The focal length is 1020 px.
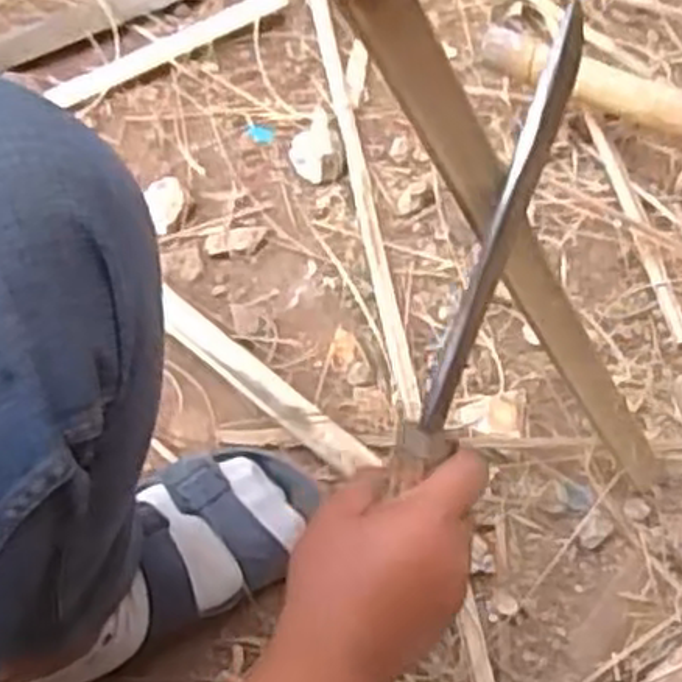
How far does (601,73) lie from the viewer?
81.9 centimetres

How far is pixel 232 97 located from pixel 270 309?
0.687 ft

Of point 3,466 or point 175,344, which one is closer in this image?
point 3,466

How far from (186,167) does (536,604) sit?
469 mm

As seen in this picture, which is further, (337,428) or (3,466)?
(337,428)

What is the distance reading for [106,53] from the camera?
0.943 meters

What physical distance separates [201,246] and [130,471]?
1.217 ft

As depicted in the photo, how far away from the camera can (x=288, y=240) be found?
858mm

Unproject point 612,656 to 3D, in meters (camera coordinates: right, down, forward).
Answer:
(0.200, 0.232, 0.720)

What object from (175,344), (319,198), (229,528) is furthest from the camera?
(319,198)

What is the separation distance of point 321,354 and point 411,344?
0.242 feet

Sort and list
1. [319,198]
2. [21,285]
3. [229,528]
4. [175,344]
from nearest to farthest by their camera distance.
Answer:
[21,285]
[229,528]
[175,344]
[319,198]

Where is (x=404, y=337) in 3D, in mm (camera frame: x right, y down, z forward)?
(51, -3, 815)

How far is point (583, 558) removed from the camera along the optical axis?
749 millimetres

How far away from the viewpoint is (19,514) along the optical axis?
15.92 inches

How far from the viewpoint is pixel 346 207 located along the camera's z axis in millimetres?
869

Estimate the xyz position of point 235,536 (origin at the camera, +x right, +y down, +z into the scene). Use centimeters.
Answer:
(-7.3, 13.7, 71.1)

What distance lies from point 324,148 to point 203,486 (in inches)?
12.60

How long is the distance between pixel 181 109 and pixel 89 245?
54.6 centimetres

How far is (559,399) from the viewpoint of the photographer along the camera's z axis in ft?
2.621

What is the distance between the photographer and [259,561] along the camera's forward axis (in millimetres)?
705

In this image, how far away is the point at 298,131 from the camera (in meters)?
0.902
